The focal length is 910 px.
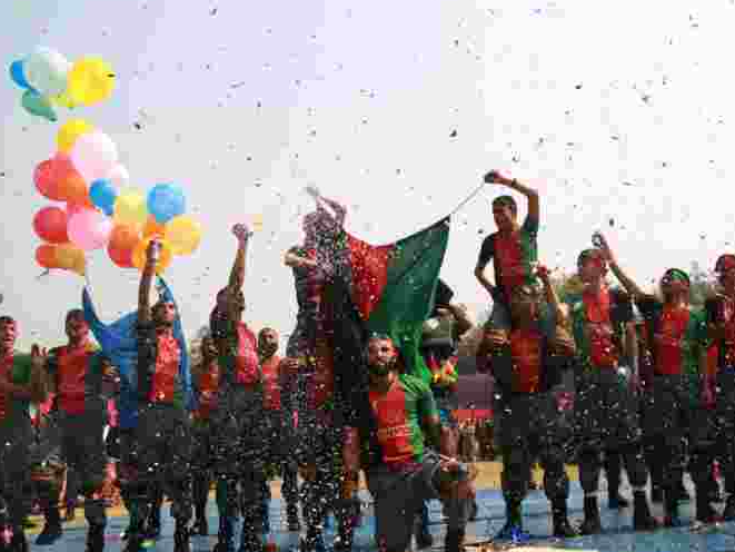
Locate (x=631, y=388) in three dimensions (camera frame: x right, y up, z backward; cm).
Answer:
(229, -98, -784)

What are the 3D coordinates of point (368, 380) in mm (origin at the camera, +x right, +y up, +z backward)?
(10, -722, -6331)

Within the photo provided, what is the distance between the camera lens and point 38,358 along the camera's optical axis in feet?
27.2

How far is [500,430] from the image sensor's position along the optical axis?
24.9 feet

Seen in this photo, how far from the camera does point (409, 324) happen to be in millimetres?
7325

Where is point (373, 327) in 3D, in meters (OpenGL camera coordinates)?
(0.05, -0.42, -7.42)

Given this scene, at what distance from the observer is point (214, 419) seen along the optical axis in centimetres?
795

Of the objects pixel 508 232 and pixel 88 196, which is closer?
pixel 508 232

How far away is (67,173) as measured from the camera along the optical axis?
33.2 feet

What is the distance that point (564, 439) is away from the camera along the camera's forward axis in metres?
7.42

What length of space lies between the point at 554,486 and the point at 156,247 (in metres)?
3.92

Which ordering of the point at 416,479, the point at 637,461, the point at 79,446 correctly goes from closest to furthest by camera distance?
the point at 416,479
the point at 637,461
the point at 79,446

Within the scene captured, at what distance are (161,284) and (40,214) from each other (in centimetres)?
272

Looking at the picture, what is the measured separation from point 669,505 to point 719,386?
1.13 metres

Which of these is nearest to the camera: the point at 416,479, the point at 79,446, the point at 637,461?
the point at 416,479

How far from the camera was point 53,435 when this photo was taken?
922 cm

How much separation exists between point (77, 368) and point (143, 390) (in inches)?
53.5

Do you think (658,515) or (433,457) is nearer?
(433,457)

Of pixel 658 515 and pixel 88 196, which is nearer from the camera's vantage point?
pixel 658 515

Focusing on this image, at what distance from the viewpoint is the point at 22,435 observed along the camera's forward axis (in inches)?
322

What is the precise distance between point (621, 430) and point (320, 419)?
2.51 meters

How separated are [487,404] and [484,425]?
6624 millimetres

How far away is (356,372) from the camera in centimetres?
728
